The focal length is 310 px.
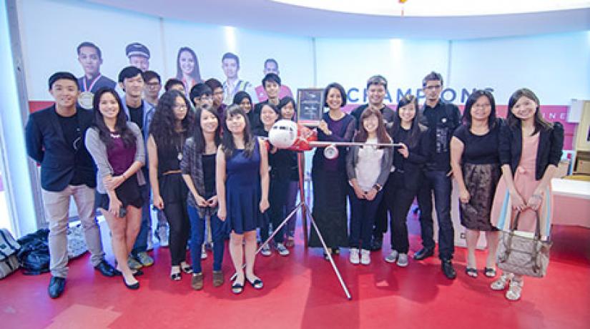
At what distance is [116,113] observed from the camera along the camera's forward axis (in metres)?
2.42

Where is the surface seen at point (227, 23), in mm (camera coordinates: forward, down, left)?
(4844, -2209, 1068)

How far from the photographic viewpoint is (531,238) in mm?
2301

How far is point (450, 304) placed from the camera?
2.39 meters

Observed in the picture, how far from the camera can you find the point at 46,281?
279cm

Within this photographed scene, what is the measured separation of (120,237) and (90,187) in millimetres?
499

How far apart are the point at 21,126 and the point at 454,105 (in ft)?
14.8

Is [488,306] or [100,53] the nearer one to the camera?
[488,306]

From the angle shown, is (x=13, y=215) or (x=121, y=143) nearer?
(x=121, y=143)

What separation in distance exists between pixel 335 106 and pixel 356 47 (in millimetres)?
4192

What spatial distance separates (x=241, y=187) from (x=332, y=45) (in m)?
4.98

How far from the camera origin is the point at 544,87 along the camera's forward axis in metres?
5.93

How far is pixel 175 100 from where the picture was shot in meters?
2.52

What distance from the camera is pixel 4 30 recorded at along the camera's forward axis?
3234mm

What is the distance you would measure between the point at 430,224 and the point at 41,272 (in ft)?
12.4

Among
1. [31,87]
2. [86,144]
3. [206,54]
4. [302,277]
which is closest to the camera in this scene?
[86,144]

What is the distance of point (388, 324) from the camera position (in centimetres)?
217

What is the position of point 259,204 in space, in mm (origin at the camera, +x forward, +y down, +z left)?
(2658, 342, 308)

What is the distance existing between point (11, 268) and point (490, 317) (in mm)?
4144

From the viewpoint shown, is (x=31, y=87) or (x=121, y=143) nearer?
(x=121, y=143)

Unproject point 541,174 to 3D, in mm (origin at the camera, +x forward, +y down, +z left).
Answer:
(2295, 72, -1838)

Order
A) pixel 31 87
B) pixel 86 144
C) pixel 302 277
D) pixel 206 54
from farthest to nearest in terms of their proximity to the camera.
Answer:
pixel 206 54 > pixel 31 87 > pixel 302 277 > pixel 86 144

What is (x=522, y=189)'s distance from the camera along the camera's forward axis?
2379 millimetres
